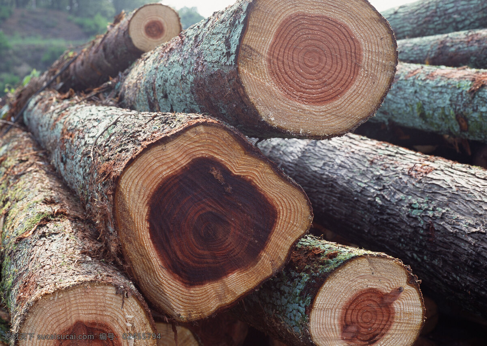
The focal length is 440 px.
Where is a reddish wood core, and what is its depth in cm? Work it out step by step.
Pixel: (208, 222)
Opposite edges: (149, 227), (276, 215)
Apparent size = √((276 − 149)² + (227 − 215)²) = 128 px
Actual size ≈ 20.0 cm
Depth = focal length × actual size ÷ apparent size = 440 × 20.0 ÷ 128 = 68.8 cm
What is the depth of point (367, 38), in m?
0.74
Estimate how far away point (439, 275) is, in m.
0.90
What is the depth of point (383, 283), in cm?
73.0
